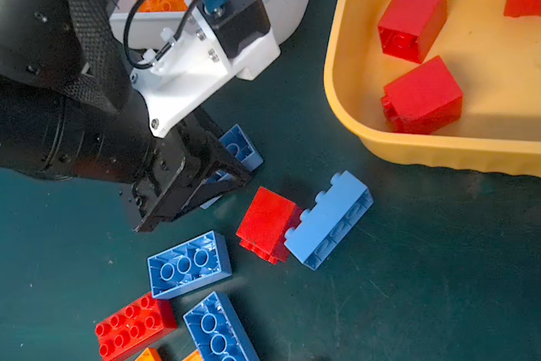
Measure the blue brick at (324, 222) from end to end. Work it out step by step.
Actual size ≈ 6.3 cm
Opposite edges: (296, 256), (359, 181)
Apparent size = √((359 - 296)² + (256 - 181)²) = 98 px
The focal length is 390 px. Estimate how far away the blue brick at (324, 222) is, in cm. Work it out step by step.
Depth = focal length × actual size / apparent size = 390 × 6.3 / 98 = 25.1 cm
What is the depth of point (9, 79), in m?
0.18
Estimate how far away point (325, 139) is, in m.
0.31
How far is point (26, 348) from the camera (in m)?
0.38
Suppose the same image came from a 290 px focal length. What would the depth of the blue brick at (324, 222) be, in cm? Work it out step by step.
Depth = focal length × actual size / apparent size = 290 × 6.3 / 98 = 18.6 cm
